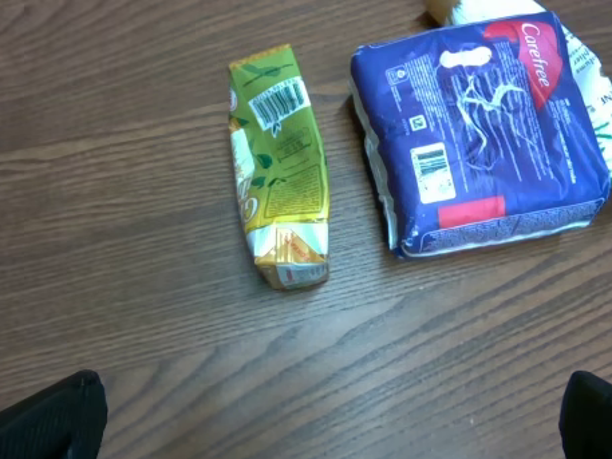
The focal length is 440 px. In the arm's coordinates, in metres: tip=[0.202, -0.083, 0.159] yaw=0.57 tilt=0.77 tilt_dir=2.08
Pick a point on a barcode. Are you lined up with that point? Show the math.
Barcode: pixel (284, 99)
Where the gripper would land if lowered vertically: (305, 385)
Gap right in the picture ≈ -0.017 m
Gap up in the picture ≈ 0.153 m
Picture right, in the arm's axes = (cos(yaw), sin(yaw)) = (cos(0.57), sin(0.57)) = (0.842, 0.540)
Picture up, in the arm's axes = (-sin(yaw), cos(yaw)) = (-0.540, 0.842)
Move = gap right · picture right + gap up · picture up = -0.017 · (0.842, 0.540) + 0.153 · (-0.540, 0.842) = (-0.097, 0.120) m
Goal = tip + move = (0.202, -0.083) + (-0.097, 0.120) = (0.105, 0.037) m
Length of the move = √((-0.097)² + 0.120²) = 0.154 m
Lined up (within 0.02 m)? 0.154 ≥ 0.02, so no
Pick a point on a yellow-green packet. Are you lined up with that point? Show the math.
Yellow-green packet: pixel (277, 149)
Where the gripper would land if lowered vertically: (305, 385)
Gap right in the picture ≈ -0.020 m
Gap up in the picture ≈ 0.129 m
Picture right, in the arm's axes = (cos(yaw), sin(yaw)) = (cos(0.57), sin(0.57)) = (0.842, 0.540)
Picture up, in the arm's axes = (-sin(yaw), cos(yaw)) = (-0.540, 0.842)
Move = gap right · picture right + gap up · picture up = -0.020 · (0.842, 0.540) + 0.129 · (-0.540, 0.842) = (-0.086, 0.098) m
Goal = tip + move = (0.202, -0.083) + (-0.086, 0.098) = (0.116, 0.015) m
Length of the move = √((-0.086)² + 0.098²) = 0.130 m
Lined up (within 0.02 m)? 0.130 ≥ 0.02, so no
